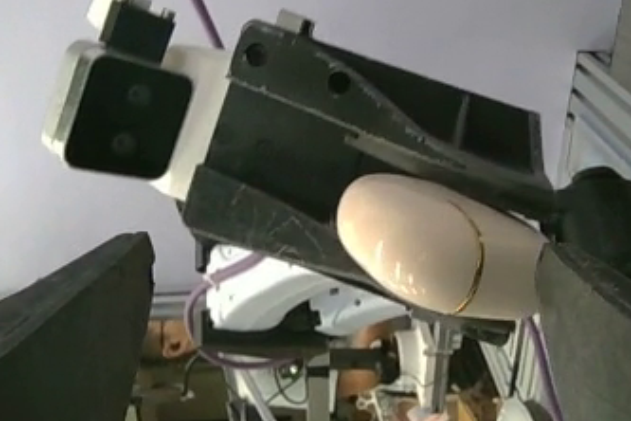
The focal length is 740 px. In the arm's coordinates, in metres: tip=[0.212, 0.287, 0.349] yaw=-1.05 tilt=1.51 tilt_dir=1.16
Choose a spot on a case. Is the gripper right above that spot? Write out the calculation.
Case: at (429, 245)
Going straight down, the gripper lands: right of the picture
Gap right in the picture ≈ -0.005 m
Gap up in the picture ≈ 0.001 m
Picture right, in the arm's axes = (cos(yaw), sin(yaw)) = (cos(-1.05), sin(-1.05)) = (0.498, -0.867)
Picture up, in the arm's axes = (-sin(yaw), cos(yaw)) = (0.867, 0.498)
Move = gap right × picture right + gap up × picture up = -0.005 × (0.498, -0.867) + 0.001 × (0.867, 0.498) = (-0.002, 0.005) m
Goal = tip + move = (0.212, 0.287) + (-0.002, 0.005) = (0.210, 0.292) m
Distance to move = √((-0.002)² + 0.005²) = 0.005 m
Lined up (within 0.02 m)? 0.005 < 0.02, so yes
